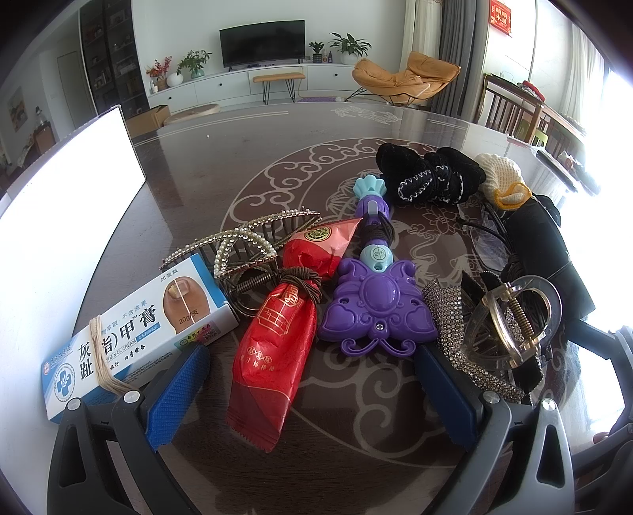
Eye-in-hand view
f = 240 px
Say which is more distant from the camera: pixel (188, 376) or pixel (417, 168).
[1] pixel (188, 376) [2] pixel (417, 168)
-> 2
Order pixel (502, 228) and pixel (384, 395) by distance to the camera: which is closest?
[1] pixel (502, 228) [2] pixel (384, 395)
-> 2
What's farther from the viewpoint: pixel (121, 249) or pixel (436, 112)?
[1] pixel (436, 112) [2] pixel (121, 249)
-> 1
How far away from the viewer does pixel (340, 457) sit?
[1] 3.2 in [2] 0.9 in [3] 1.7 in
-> 1
